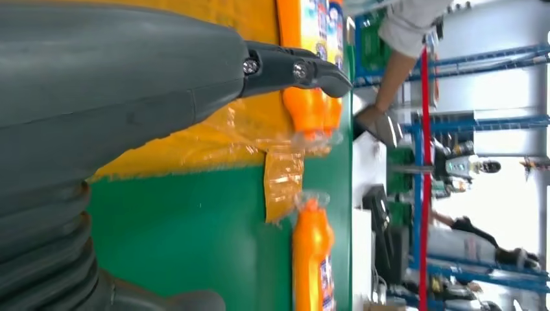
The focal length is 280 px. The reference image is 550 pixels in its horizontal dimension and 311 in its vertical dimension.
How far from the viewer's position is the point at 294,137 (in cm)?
49.9
